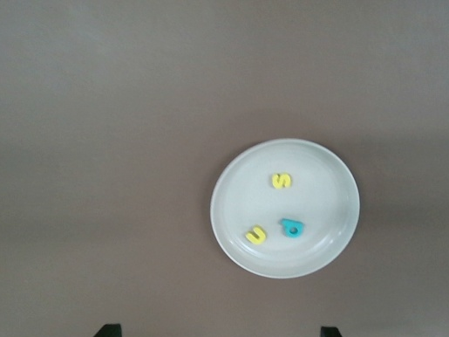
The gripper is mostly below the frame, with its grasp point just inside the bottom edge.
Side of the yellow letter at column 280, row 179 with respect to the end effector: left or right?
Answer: right
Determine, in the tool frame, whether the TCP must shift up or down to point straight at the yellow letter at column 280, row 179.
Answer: up
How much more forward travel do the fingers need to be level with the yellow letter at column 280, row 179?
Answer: ~29.3 centimeters
